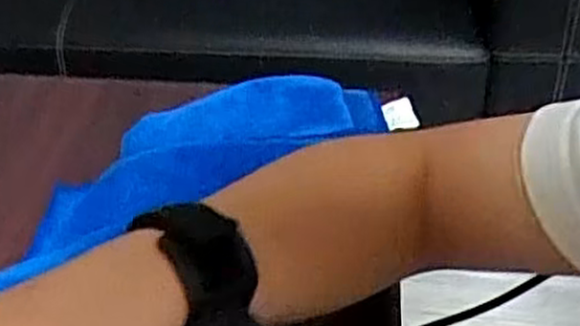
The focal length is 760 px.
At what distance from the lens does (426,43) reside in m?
1.357

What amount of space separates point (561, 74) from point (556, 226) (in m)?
1.134

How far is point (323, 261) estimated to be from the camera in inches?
13.91

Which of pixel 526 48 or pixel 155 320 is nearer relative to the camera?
pixel 155 320

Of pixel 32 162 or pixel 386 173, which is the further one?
pixel 32 162

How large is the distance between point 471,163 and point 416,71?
105.5 cm

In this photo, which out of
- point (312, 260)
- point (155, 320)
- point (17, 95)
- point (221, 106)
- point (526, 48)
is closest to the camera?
point (155, 320)

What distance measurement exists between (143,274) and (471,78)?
121.7 centimetres

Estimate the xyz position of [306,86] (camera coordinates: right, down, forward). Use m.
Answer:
(0.012, -0.056, 0.553)

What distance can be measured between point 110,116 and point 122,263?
0.398 metres

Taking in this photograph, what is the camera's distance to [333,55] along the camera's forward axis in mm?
1364

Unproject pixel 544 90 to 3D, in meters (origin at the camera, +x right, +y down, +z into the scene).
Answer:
(0.457, -0.132, 1.400)

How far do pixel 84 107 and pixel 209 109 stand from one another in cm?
18.4

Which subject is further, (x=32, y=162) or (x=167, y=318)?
(x=32, y=162)

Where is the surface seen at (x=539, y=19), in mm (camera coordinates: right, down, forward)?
(407, -236, 1266)

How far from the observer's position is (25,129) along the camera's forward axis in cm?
67.3

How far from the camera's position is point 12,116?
0.662 meters

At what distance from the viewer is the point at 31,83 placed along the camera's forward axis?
0.637 m

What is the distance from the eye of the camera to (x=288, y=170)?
35.5 cm

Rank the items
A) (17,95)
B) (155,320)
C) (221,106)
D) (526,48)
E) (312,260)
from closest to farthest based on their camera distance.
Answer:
1. (155,320)
2. (312,260)
3. (221,106)
4. (17,95)
5. (526,48)

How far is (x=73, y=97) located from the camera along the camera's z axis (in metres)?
0.646

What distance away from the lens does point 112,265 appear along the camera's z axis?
279mm
